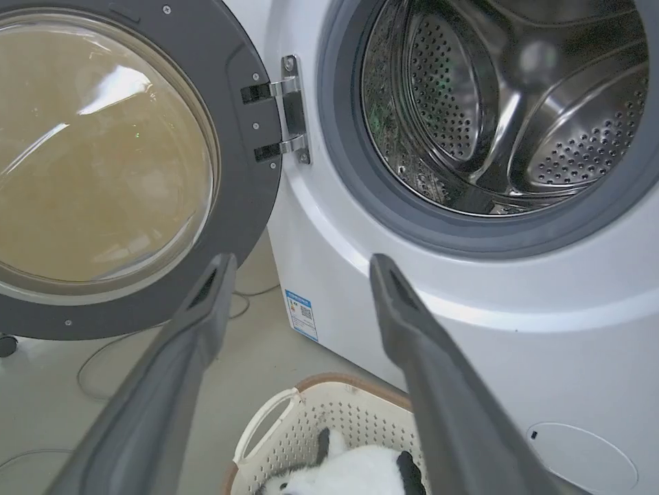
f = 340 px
Along the viewing direction, how far away is pixel [592, 324]? That's 33.4 cm.
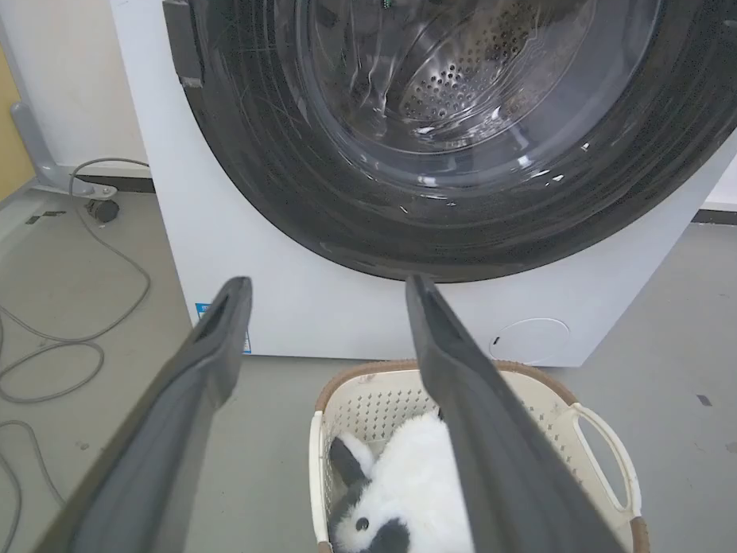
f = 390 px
Along the viewing direction, how far away is pixel [420, 462]? That's 41.7 cm.
